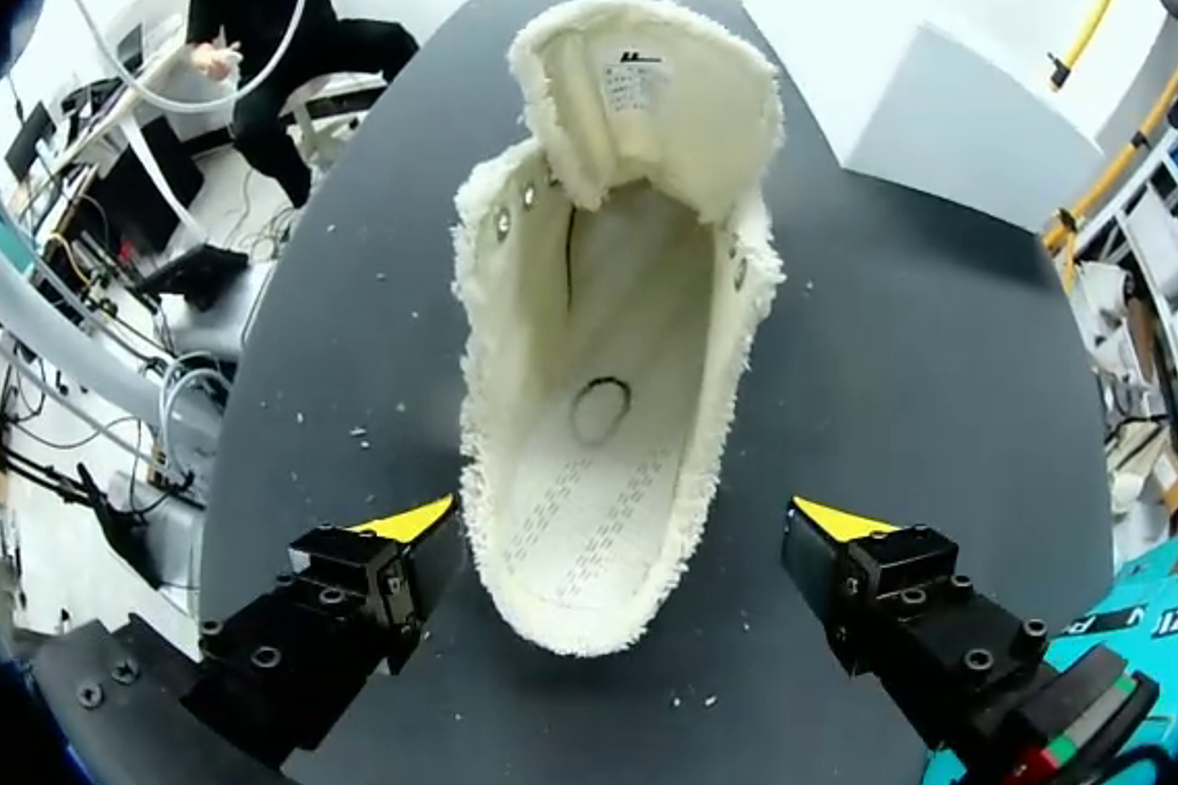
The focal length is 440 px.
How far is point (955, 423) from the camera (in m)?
0.203
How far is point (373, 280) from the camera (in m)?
0.207
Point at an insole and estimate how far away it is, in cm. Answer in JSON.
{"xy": [586, 510], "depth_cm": 16.0}
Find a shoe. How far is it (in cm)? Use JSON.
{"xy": [617, 266], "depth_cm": 21.0}
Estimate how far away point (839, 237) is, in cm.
25.2
